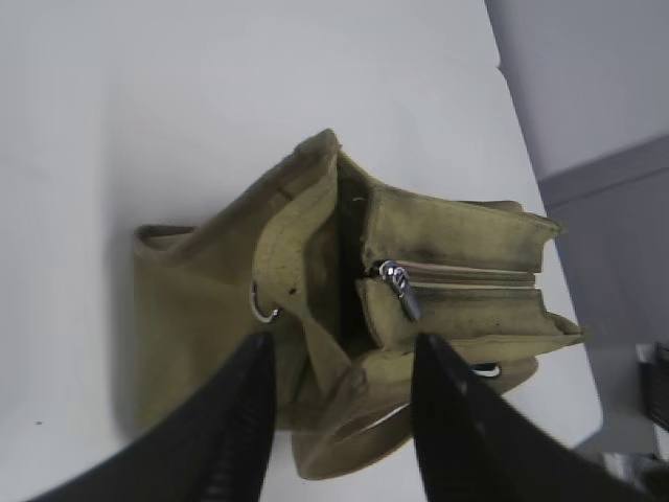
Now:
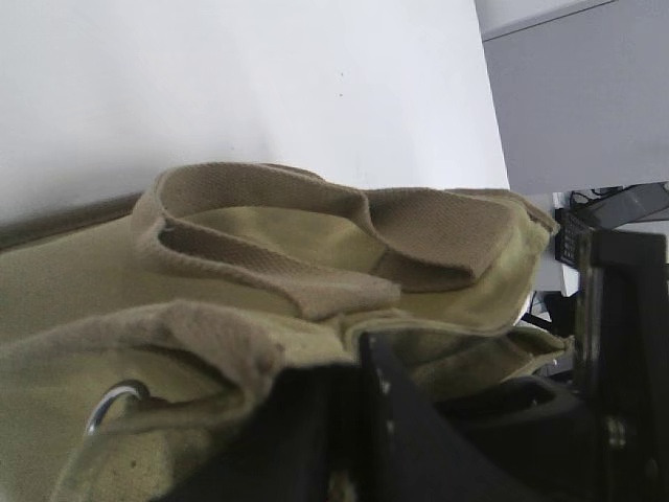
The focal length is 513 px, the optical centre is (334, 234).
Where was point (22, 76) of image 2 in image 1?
[219, 138]
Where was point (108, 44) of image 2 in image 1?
[265, 130]
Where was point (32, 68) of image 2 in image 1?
[225, 135]
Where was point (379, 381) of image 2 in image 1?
on the gripper
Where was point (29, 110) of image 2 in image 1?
[220, 156]
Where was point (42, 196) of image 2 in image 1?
[219, 203]
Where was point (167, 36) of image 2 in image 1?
[299, 131]
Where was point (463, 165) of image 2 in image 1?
hidden
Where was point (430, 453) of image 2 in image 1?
on the gripper
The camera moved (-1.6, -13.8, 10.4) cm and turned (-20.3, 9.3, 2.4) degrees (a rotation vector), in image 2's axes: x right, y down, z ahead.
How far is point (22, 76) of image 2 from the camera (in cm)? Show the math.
Same point in image 1: (219, 138)
Lens distortion: small
With the camera's turn undone = (219, 138) rotated by (20.3, -9.3, -2.4) degrees = (92, -78)
Disparity in y = -78 - 76 = -154 px
Pixels from centre = -78 - 234 = -312 px
Depth = (focal length · move down - pixels from centre · move ahead) / disparity = (513 · (-13.8) - (-312) · 10.4) / (-154) = (-7079.4 - (-3244.8)) / (-154) = -3834.6 / (-154) = 24.9 cm
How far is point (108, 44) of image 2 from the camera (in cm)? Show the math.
Same point in image 1: (265, 130)
Lens distortion: small
With the camera's turn undone = (265, 130) rotated by (20.3, -9.3, -2.4) degrees = (149, -87)
Disparity in y = -87 - 44 = -131 px
Pixels from centre = -87 - 234 = -321 px
Depth = (focal length · move down - pixels from centre · move ahead) / disparity = (513 · (-13.8) - (-321) · 10.4) / (-131) = (-7079.4 - (-3338.4)) / (-131) = -3741 / (-131) = 28.6 cm
